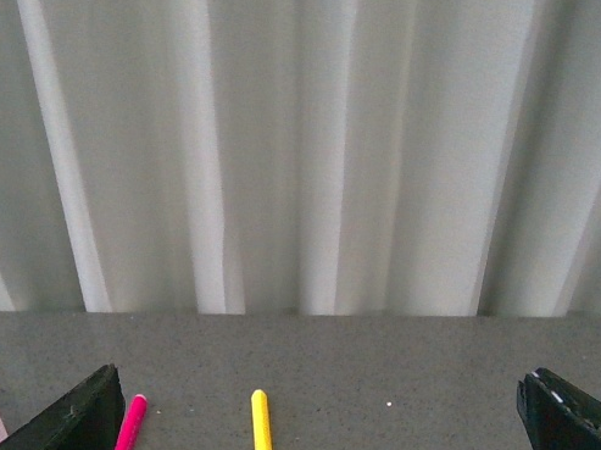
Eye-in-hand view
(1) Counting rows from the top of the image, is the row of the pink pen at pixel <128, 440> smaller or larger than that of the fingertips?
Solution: larger
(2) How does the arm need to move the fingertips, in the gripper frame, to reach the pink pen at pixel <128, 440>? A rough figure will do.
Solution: 14 centimeters to the left, 29 centimeters down, 24 centimeters forward
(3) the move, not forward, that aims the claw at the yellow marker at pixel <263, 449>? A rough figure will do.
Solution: 2 centimeters to the left, 29 centimeters down
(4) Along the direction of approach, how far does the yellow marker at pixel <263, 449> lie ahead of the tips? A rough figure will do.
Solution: approximately 22 centimeters
